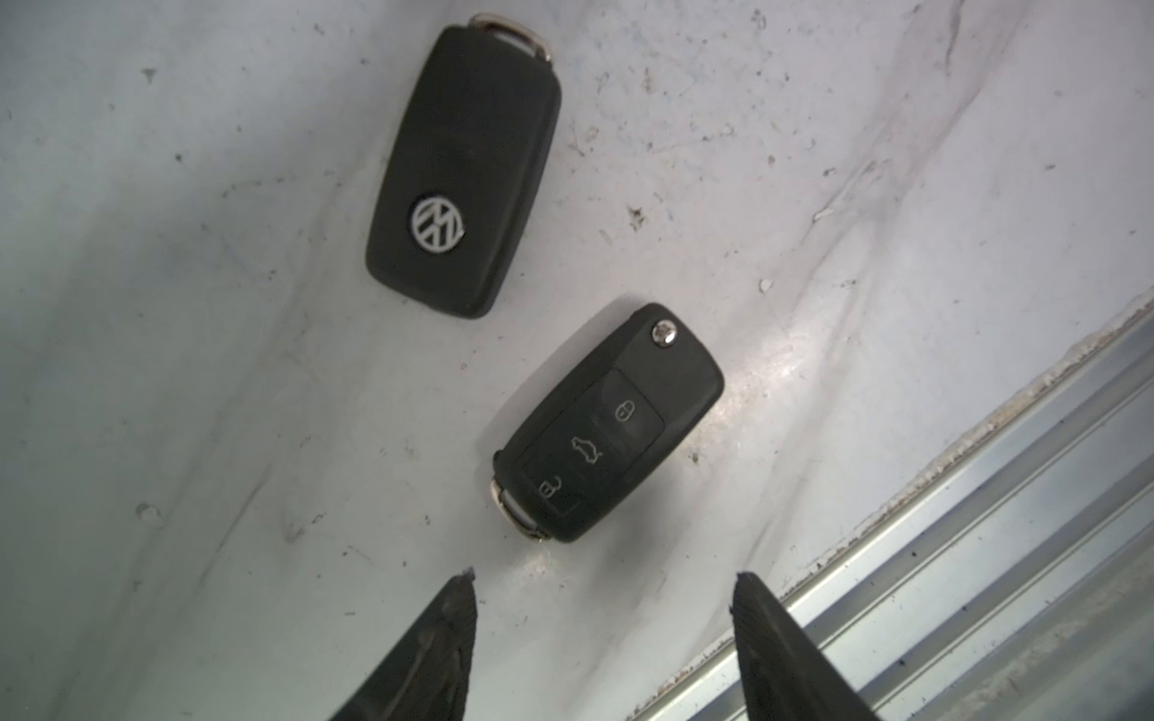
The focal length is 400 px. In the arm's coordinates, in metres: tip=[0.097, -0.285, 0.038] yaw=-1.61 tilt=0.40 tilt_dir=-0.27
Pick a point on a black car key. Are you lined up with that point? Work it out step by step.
Black car key: at (627, 404)
Going straight down, the gripper lands at: (578, 533)
Gap right in the image ~ 0.011 m
Gap up in the image ~ 0.039 m
Image right, in the arm's axes = (cos(yaw), sin(yaw)) = (cos(-1.61), sin(-1.61)) = (-0.039, -0.999)
Image up, in the arm's axes = (-sin(yaw), cos(yaw)) = (0.999, -0.039)
Move = gap right * image right + gap up * image up = 0.011 * (-0.039, -0.999) + 0.039 * (0.999, -0.039) = (0.039, -0.013) m
Goal = tip + move = (0.097, -0.285) + (0.039, -0.013) = (0.136, -0.298) m
Length of the move = sqrt(0.039**2 + (-0.013)**2) = 0.041 m
Lined up (within 0.02 m)? 0.041 >= 0.02, so no
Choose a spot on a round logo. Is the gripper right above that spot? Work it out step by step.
Round logo: at (434, 221)
Going straight down, the gripper lands at: (578, 533)
Gap right in the image ~ -0.034 m
Gap up in the image ~ 0.081 m
Image right, in the arm's axes = (cos(yaw), sin(yaw)) = (cos(-1.61), sin(-1.61)) = (-0.039, -0.999)
Image up, in the arm's axes = (-sin(yaw), cos(yaw)) = (0.999, -0.039)
Move = gap right * image right + gap up * image up = -0.034 * (-0.039, -0.999) + 0.081 * (0.999, -0.039) = (0.082, 0.031) m
Goal = tip + move = (0.097, -0.285) + (0.082, 0.031) = (0.179, -0.254) m
Length of the move = sqrt(0.082**2 + 0.031**2) = 0.088 m
Lined up (within 0.02 m)? 0.088 >= 0.02, so no
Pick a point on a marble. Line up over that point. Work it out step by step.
Marble: at (867, 181)
Going straight down, the gripper lands at: (578, 533)
Gap right in the image ~ 0.084 m
Gap up in the image ~ 0.095 m
Image right, in the arm's axes = (cos(yaw), sin(yaw)) = (cos(-1.61), sin(-1.61)) = (-0.039, -0.999)
Image up, in the arm's axes = (-sin(yaw), cos(yaw)) = (0.999, -0.039)
Move = gap right * image right + gap up * image up = 0.084 * (-0.039, -0.999) + 0.095 * (0.999, -0.039) = (0.092, -0.088) m
Goal = tip + move = (0.097, -0.285) + (0.092, -0.088) = (0.189, -0.373) m
Length of the move = sqrt(0.092**2 + (-0.088)**2) = 0.127 m
Lined up before the move (within 0.02 m)? 0.127 >= 0.02, so no
